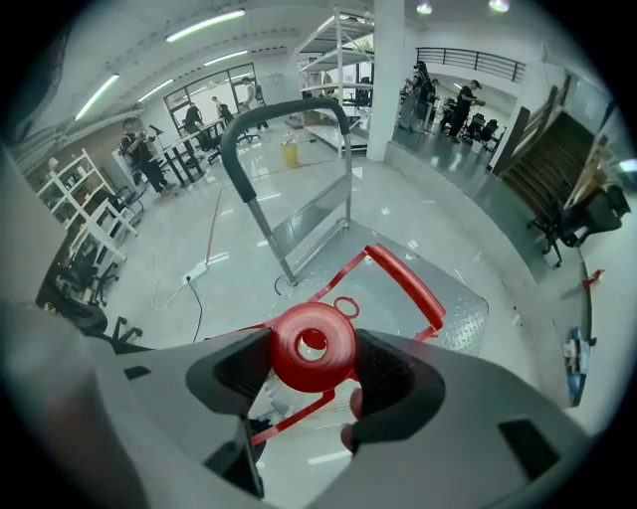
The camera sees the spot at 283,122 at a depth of 406.5 centimeters.
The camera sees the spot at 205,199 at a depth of 160.7 centimeters.
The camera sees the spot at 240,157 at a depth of 233.0 centimeters.
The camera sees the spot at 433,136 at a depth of 215.0 centimeters.
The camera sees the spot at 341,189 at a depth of 62.6 centimeters.
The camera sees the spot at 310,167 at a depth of 178.7 centimeters.
